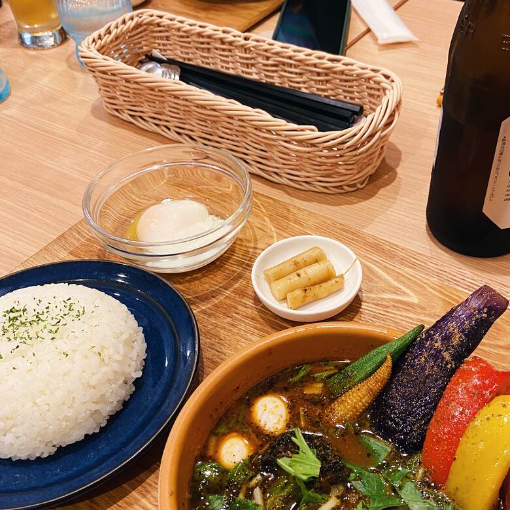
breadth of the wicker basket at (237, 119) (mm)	95
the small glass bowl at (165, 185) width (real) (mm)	95
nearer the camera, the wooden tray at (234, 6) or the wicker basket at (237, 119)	wicker basket
